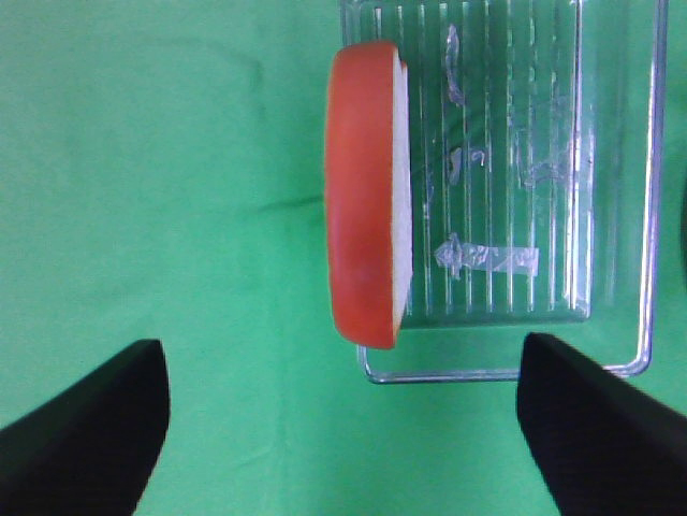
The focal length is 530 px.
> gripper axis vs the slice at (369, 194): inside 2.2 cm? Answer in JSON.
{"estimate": false}
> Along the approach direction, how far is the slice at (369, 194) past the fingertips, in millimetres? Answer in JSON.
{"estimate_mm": 39}
